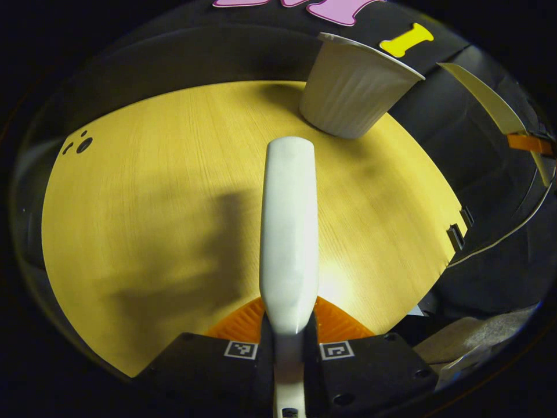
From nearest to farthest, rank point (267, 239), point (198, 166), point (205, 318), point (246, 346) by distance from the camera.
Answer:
point (246, 346) < point (267, 239) < point (205, 318) < point (198, 166)

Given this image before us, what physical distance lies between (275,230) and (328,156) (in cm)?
25.6

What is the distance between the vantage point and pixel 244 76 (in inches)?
13.18

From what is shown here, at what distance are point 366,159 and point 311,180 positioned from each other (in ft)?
0.906

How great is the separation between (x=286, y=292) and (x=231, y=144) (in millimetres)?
275

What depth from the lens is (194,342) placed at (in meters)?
0.061

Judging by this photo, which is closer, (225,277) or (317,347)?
(317,347)

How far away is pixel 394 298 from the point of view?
234 mm

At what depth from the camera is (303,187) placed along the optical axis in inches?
4.68

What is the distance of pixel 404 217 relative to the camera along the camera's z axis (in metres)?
0.303

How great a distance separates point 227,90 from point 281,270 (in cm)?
44.4

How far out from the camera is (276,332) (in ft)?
0.296

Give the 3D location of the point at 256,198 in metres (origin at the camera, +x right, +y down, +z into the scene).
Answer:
(-0.031, -0.016, 0.262)

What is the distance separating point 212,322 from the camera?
0.607 feet

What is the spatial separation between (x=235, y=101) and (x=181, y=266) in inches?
14.60

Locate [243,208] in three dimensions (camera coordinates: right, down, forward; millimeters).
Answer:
(-48, -1, 254)

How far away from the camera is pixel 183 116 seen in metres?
0.299

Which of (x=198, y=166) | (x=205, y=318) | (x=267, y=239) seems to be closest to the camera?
(x=267, y=239)

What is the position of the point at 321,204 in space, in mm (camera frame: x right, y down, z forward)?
(64, -9, 274)

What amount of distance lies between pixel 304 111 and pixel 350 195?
215mm

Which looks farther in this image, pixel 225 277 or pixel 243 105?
pixel 243 105

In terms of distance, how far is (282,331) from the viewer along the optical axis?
90 mm
